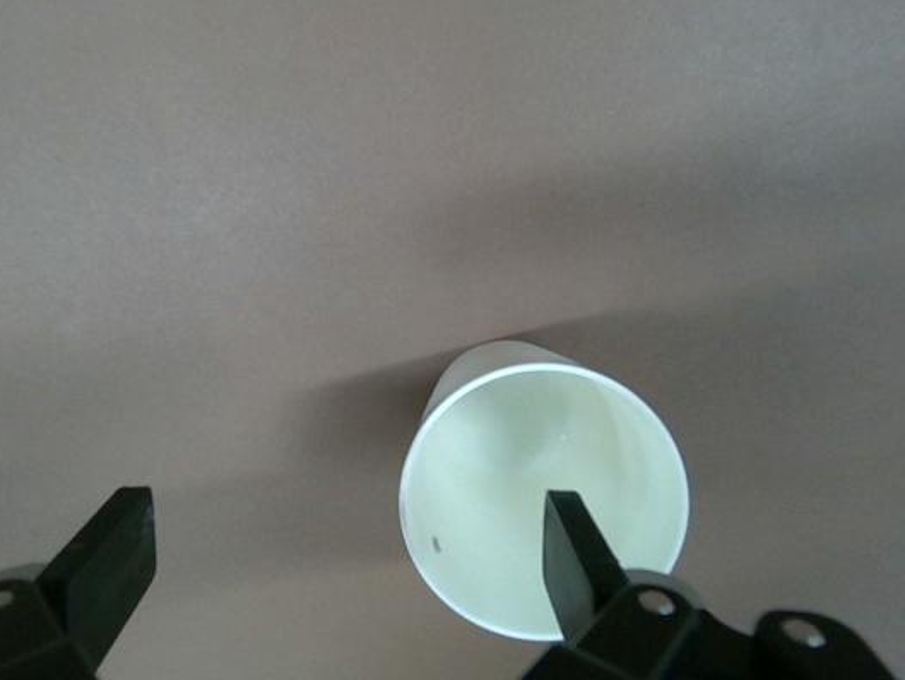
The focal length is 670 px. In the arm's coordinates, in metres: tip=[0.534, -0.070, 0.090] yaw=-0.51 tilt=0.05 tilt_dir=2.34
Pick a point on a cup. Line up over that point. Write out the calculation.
Cup: at (519, 423)
Spot straight below the gripper: (376, 416)
Offset right in the picture ≈ 0.055 m
Offset up in the picture ≈ -0.002 m
Picture right, in the arm's axes = (cos(yaw), sin(yaw)) = (cos(-0.51), sin(-0.51)) = (0.873, -0.488)
Picture up, in the arm's axes = (-sin(yaw), cos(yaw)) = (0.488, 0.873)
Move = offset right · picture right + offset up · picture up = 0.055 · (0.873, -0.488) + (-0.002) · (0.488, 0.873) = (0.047, -0.029) m
New position = tip + move = (0.534, -0.070) + (0.047, -0.029) = (0.581, -0.099) m
Distance to move = √(0.047² + (-0.029)²) = 0.055 m
Already lined up (within 0.02 m)? 0.055 ≥ 0.02, so no
